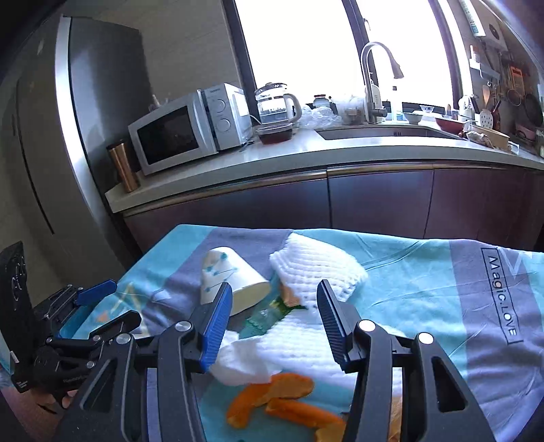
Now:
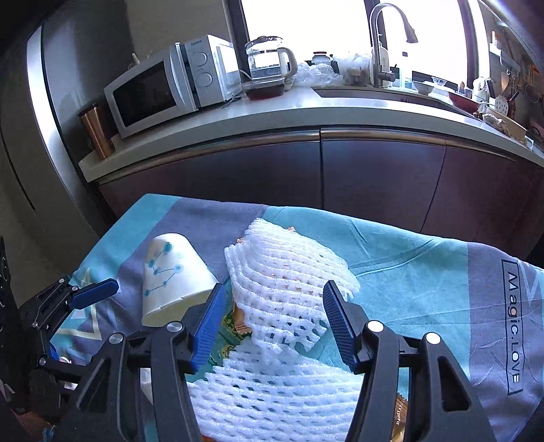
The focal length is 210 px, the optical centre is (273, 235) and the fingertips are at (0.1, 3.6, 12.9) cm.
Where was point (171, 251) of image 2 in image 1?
[227, 258]
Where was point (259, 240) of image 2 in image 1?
[296, 245]
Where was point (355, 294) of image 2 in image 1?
[364, 282]
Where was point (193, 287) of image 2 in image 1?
[247, 281]
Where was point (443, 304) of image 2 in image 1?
[433, 284]
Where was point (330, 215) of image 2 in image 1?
[341, 232]
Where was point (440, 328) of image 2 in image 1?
[434, 299]
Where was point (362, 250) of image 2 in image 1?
[367, 253]
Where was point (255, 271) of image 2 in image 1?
[291, 268]
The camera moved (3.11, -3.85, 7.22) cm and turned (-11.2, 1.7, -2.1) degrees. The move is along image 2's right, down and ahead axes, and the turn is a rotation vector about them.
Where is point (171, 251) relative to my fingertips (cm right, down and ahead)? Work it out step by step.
Match in image 1: (227, 258)
Lens distortion: too large to triangulate
Depth by eye: about 18.1 cm
Right of the camera: about -9.6 cm
Down from the camera: about 1.5 cm
From the fingertips = (right, down, depth) - fingertips = (-9.6, 1.5, 18.1) - (0.1, 3.6, 12.9) = (-9.7, -2.1, 5.2) cm
Would closing now pinch that exact spot? no
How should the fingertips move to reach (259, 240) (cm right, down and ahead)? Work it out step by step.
Match in image 1: (296, 245)
Lens distortion: small
With the camera's turn undone = (296, 245) rotated by (11.2, -1.7, 2.1) degrees = (290, 204)
Disparity in y = 204 - 240 = -36 px
Pixels from centre = 204 - 235 = -31 px
Depth = (focal length * move down - pixels from centre * move ahead) / disparity = (210 * (-3.85) - (-31) * 7.22) / (-36) = (-808.5 - (-223.82)) / (-36) = -584.68 / (-36) = 16.2 cm
Right of the camera = (x - centre x) * depth / focal length = (259 - 273) * 16.2 / 210 = -1.1 cm
Down from the camera = (y - centre y) * depth / focal length = (240 - 235) * 16.2 / 210 = 0.4 cm
From the fingertips = (right, down, depth) - fingertips = (-1.1, 0.4, 16.2) - (0.1, 3.6, 12.9) = (-1.2, -3.2, 3.3) cm
Would closing now pinch that exact spot? no
